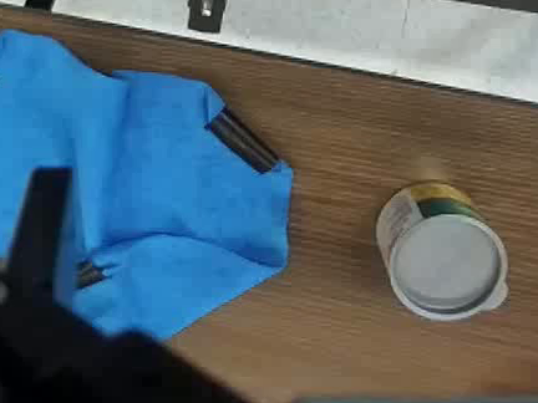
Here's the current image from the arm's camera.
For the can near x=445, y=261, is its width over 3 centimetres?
Yes
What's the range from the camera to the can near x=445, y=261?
Approximately 50.1 centimetres.
